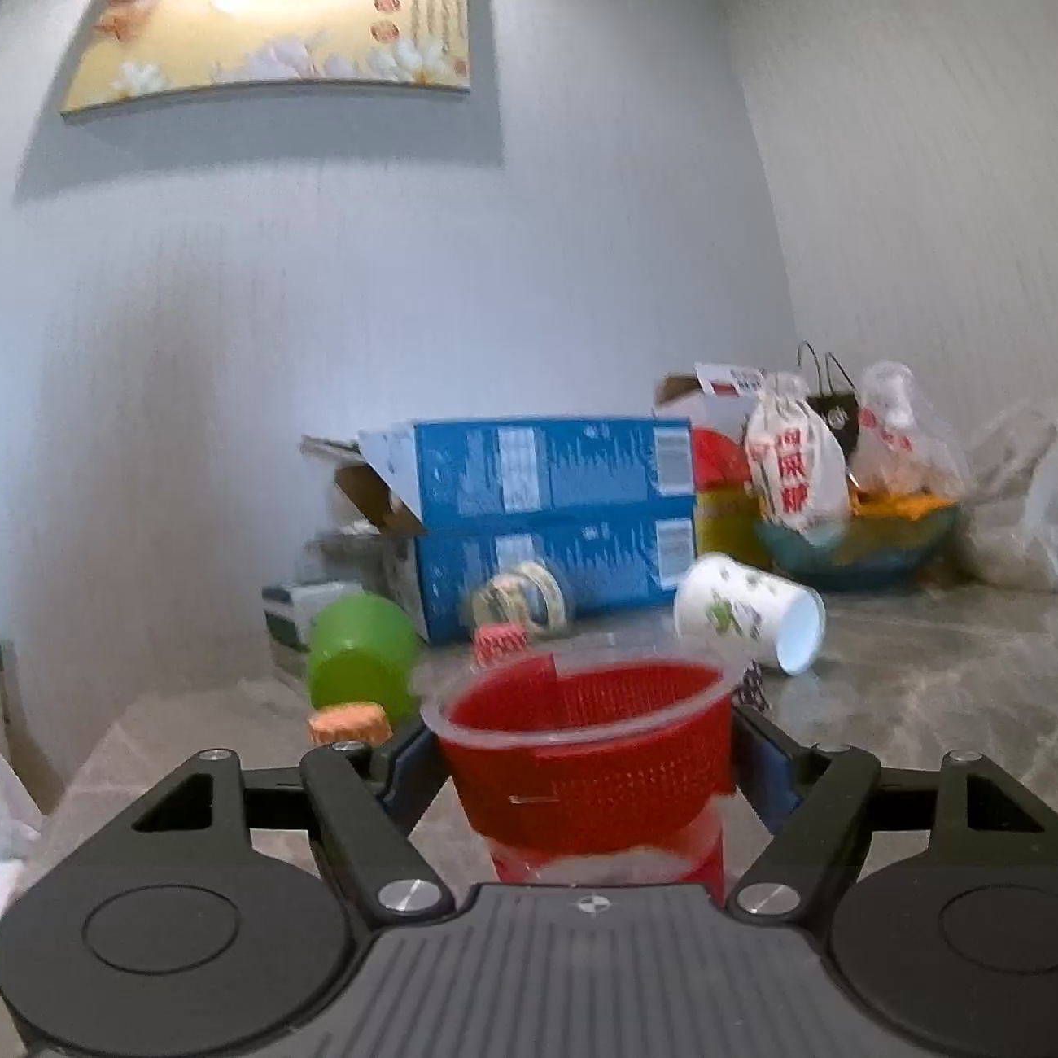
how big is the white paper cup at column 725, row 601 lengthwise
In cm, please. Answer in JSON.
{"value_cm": 9.7}
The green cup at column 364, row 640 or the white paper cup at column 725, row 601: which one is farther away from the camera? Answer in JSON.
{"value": "white paper cup"}
